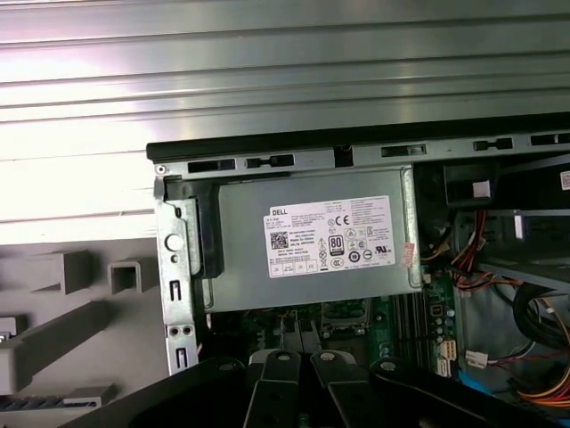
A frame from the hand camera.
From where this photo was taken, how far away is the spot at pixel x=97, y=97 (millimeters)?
363 mm

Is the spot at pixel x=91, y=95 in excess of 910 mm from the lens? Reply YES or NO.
NO

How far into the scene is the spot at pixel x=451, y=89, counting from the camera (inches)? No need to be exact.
15 in

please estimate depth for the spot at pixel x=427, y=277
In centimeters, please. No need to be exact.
34 cm

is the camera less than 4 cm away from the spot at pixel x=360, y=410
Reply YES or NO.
NO

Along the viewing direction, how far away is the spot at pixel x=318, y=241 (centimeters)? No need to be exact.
21 cm

